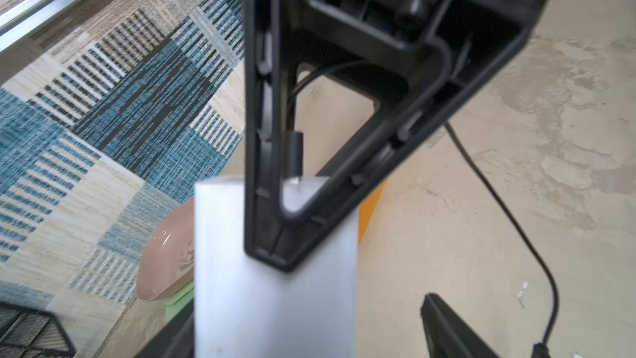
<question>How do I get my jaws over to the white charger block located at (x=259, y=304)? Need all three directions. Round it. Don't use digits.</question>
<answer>Two centimetres to the left, three centimetres up and two centimetres back</answer>
